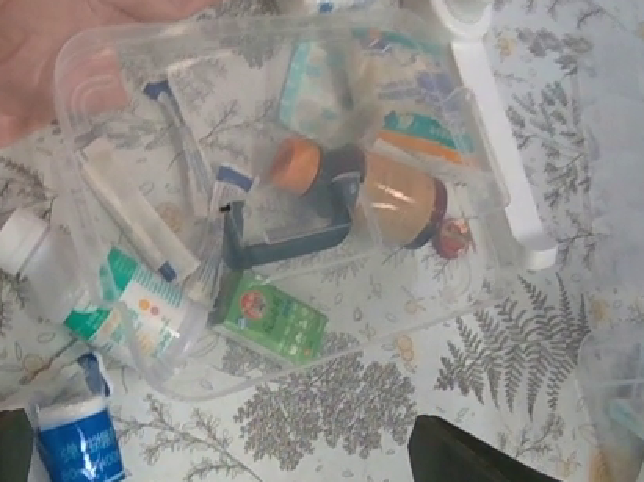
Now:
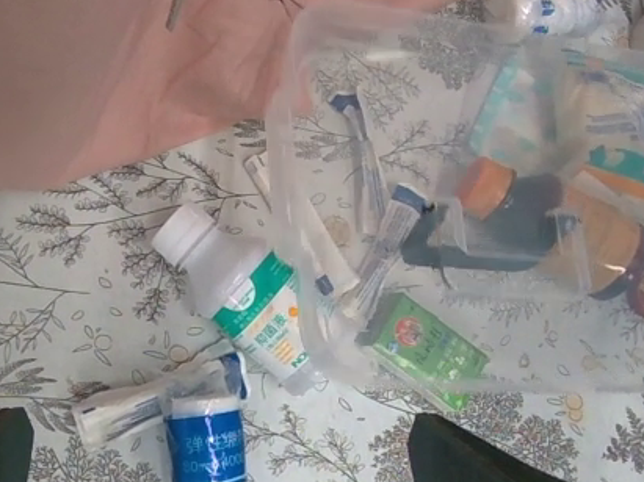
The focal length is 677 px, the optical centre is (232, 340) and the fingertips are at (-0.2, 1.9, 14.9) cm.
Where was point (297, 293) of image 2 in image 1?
[144, 285]
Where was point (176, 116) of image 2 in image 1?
out of view
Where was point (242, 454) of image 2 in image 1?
[117, 451]
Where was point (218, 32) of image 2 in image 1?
[25, 32]
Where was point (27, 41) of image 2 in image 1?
out of view
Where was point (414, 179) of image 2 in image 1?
[234, 158]
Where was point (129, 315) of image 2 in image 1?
out of view
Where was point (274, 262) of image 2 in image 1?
[118, 256]
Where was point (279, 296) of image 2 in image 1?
[128, 291]
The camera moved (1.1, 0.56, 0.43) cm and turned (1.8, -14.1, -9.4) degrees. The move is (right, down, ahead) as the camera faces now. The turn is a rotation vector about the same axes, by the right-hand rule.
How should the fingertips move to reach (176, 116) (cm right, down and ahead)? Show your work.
In image 1: out of view, so can't triangulate
Estimated depth ≈ 33.2 cm
Right of the camera = (x - centre x) * depth / focal length = (176 - 232) * 33.2 / 677 = -2.7 cm
Down from the camera = (y - centre y) * depth / focal length = (116 - 340) * 33.2 / 677 = -11.0 cm
From the fingertips = (right, down, depth) - fingertips = (-2.7, -11.0, 33.2) - (-0.2, 1.9, 14.9) = (-2.5, -12.9, 18.3) cm
Between the fingers? no
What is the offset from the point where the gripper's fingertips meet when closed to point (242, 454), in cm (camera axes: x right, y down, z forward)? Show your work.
In image 1: (117, 451)
Lens distortion: small
Corrected for the turn = (117, 451) rotated by (-1.8, 14.1, 9.4) degrees = (266, 465)
Shift in x = 266 - 242 = 24 px
Pixels from centre = 266 - 232 = 34 px
Depth = (focal length * move right - pixels from centre * move ahead) / shift = (677 * 1.1 - 34 * 0.43) / 24 = (744.7 - 14.62) / 24 = 730.08 / 24 = 30.4 cm
Right of the camera = (x - centre x) * depth / focal length = (242 - 232) * 30.4 / 677 = 0.4 cm
Down from the camera = (y - centre y) * depth / focal length = (454 - 340) * 30.4 / 677 = 5.1 cm
From the fingertips = (right, down, depth) - fingertips = (0.4, 5.1, 30.4) - (-0.2, 1.9, 14.9) = (0.6, 3.2, 15.5) cm
Between the fingers? no
